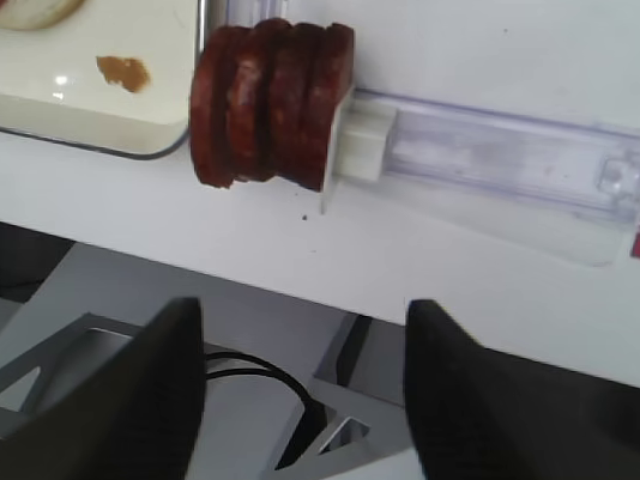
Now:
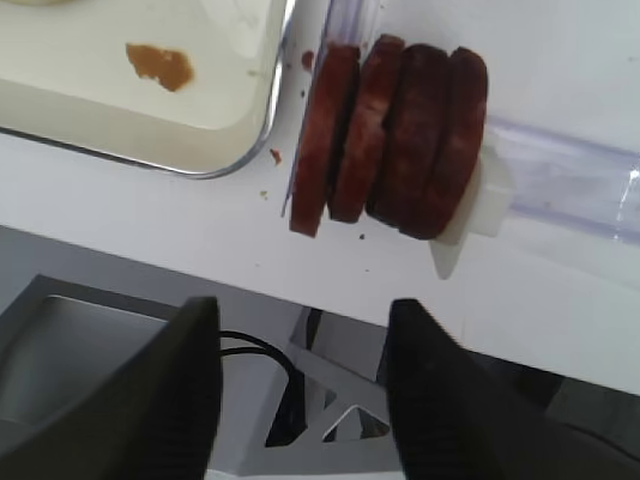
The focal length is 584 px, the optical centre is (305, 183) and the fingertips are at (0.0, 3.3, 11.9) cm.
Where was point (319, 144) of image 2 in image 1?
[204, 98]
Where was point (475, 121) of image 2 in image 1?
[332, 72]
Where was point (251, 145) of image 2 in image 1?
[185, 126]
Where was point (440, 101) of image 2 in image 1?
[304, 59]
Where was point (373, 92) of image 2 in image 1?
[242, 53]
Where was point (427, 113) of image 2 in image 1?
[294, 70]
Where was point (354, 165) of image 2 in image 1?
[234, 114]
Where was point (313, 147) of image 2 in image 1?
[199, 101]
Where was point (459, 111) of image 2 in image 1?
[320, 66]
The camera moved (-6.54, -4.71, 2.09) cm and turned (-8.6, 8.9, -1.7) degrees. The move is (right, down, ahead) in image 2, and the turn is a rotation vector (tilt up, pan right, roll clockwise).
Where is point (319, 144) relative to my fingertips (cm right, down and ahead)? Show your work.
Match in image 1: (204, 98)
Lens distortion: small
Corrected for the turn = (204, 98) rotated by (8.6, -8.9, 1.7) degrees = (106, -5)
Shift in x = 106 - 319 = -213 px
Pixels from centre = 106 - 305 = -199 px
Depth = (focal length · move right - pixels from centre · move ahead) / shift = (584 · (-6.54) - (-199) · 2.09) / (-213) = (-3819.36 - (-415.91)) / (-213) = -3403.45 / (-213) = 16.0 cm
Right of the camera = (x - centre x) · depth / focal length = (319 - 305) · 16.0 / 584 = 0.4 cm
Down from the camera = (y - centre y) · depth / focal length = (144 - 183) · 16.0 / 584 = -1.1 cm
Offset = (right, down, depth) - fingertips = (0.4, -1.1, 16.0) - (0.0, 3.3, 11.9) = (0.4, -4.4, 4.1) cm
Would closing now pinch that exact spot? no
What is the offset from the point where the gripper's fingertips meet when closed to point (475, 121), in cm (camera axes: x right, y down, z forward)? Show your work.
Match in image 1: (332, 72)
Lens distortion: small
Corrected for the turn = (332, 72) rotated by (8.6, -8.9, 1.7) degrees = (245, -24)
Shift in x = 245 - 475 = -230 px
Pixels from centre = 245 - 305 = -60 px
Depth = (focal length · move right - pixels from centre · move ahead) / shift = (584 · (-6.54) - (-60) · 2.09) / (-230) = (-3819.36 - (-125.4)) / (-230) = -3693.96 / (-230) = 16.1 cm
Right of the camera = (x - centre x) · depth / focal length = (475 - 305) · 16.1 / 584 = 4.7 cm
Down from the camera = (y - centre y) · depth / focal length = (121 - 183) · 16.1 / 584 = -1.7 cm
Offset = (right, down, depth) - fingertips = (4.7, -1.7, 16.1) - (0.0, 3.3, 11.9) = (4.7, -5.0, 4.2) cm
Would closing now pinch that exact spot? no
